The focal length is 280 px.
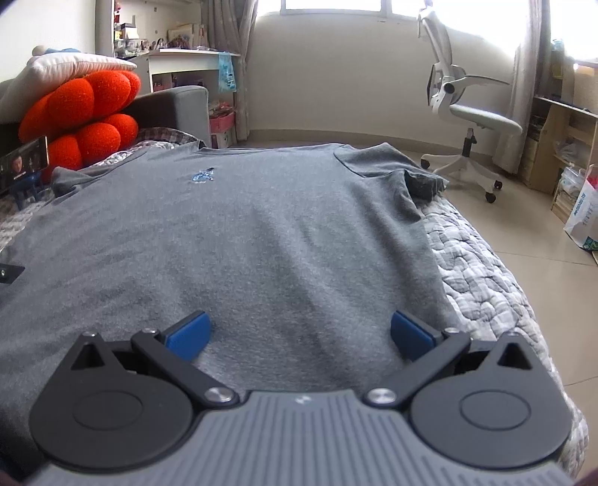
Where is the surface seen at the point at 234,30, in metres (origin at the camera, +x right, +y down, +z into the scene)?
(-0.491, -1.620, 1.552)

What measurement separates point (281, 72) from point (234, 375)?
2220mm

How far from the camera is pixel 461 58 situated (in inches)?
56.89

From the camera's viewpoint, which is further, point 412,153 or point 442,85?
point 412,153

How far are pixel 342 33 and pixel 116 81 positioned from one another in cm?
180.1

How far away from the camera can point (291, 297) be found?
16.5cm

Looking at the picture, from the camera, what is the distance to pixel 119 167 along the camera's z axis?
0.373m

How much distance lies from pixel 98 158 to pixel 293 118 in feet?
5.889

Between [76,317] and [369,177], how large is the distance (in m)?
0.329

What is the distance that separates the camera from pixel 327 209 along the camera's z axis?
257 millimetres

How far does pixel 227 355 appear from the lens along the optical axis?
0.432ft

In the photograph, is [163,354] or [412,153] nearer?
[163,354]

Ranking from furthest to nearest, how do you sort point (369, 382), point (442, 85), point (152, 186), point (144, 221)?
point (442, 85)
point (152, 186)
point (144, 221)
point (369, 382)

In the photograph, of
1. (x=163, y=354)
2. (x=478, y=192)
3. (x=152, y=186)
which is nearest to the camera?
(x=163, y=354)

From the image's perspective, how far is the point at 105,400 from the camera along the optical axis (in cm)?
4.7

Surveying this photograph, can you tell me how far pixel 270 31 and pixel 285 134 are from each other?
884mm

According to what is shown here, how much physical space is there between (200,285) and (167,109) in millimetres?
683

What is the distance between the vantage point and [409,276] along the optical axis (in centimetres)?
17.6

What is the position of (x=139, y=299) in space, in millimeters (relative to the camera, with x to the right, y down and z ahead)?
(-109, 35, 162)

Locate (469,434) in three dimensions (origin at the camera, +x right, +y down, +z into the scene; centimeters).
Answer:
(3.5, 3.9, 4.0)

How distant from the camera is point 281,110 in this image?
79.11 inches

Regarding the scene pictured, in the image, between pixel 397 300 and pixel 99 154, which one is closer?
pixel 397 300

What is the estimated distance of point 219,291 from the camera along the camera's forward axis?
171 millimetres
